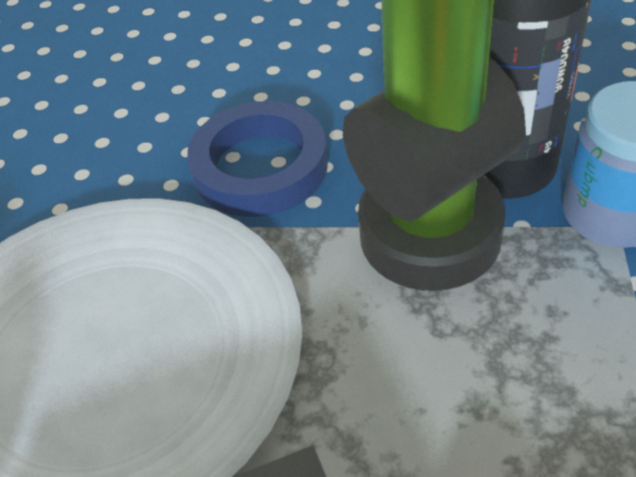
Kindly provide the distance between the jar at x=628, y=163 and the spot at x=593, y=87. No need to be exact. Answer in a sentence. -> It comes to 0.20 m.
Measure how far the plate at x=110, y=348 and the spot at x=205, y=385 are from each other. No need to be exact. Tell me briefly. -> Estimated: 0.08 m.
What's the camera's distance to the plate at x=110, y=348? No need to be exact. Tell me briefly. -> Looks like 0.51 m.
